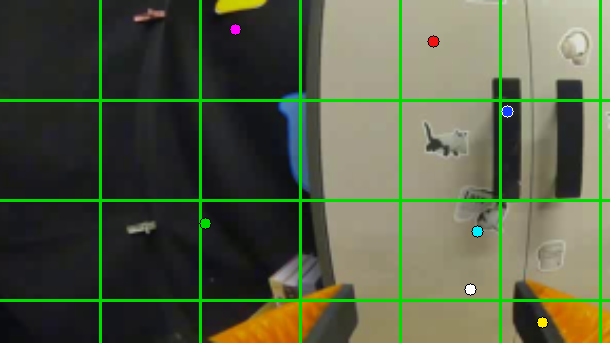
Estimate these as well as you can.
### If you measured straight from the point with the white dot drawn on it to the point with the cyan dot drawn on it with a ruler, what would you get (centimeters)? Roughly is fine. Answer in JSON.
{"result_cm": 9}

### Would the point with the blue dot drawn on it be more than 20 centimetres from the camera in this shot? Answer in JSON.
{"result": true}

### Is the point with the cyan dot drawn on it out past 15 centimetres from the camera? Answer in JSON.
{"result": true}

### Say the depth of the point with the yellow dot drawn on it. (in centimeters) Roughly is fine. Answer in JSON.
{"result_cm": 9}

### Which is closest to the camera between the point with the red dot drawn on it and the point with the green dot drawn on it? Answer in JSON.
{"result": "point with the red dot drawn on it"}

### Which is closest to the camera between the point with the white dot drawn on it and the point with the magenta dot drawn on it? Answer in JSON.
{"result": "point with the white dot drawn on it"}

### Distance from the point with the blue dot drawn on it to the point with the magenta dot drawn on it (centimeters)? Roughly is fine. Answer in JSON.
{"result_cm": 83}

